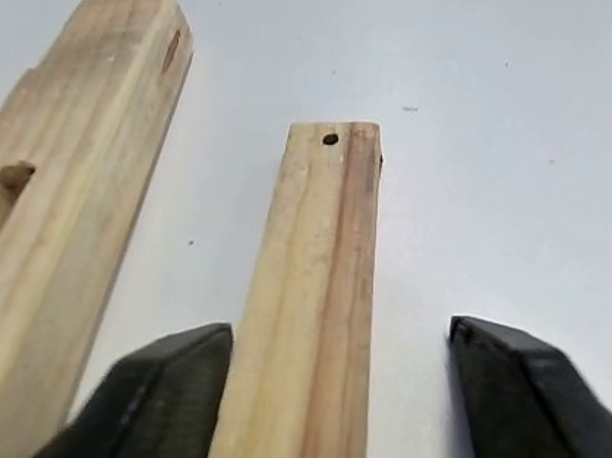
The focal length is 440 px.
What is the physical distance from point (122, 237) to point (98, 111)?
0.04 meters

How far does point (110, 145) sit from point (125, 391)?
0.260ft

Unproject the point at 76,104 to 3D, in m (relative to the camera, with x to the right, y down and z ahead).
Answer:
(-0.062, -0.033, 0.135)

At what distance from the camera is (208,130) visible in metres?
0.16

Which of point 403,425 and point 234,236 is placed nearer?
point 403,425

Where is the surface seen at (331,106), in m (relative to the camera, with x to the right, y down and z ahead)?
(0.009, -0.041, 0.155)

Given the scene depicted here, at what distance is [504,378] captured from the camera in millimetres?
68

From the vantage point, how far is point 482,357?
7.6cm

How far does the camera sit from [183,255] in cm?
12.8

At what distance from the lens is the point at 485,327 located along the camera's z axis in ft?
0.27

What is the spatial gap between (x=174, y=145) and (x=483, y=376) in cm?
12.3

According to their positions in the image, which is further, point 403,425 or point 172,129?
point 172,129

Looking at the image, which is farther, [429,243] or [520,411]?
[429,243]

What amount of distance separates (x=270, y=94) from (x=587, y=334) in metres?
0.13

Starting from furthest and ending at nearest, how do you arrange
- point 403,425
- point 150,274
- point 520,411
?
point 150,274, point 403,425, point 520,411

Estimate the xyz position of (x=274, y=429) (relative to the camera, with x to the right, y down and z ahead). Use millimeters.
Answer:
(-6, 35, 74)

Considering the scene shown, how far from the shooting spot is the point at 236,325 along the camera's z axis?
10.8 cm

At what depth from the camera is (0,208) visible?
0.12 m

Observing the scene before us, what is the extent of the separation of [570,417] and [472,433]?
3.2cm

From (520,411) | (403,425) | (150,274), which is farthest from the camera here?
(150,274)

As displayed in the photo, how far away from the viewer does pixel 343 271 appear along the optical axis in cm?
9.3

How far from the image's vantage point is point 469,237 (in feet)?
0.38

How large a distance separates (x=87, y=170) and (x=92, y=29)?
6.8 centimetres
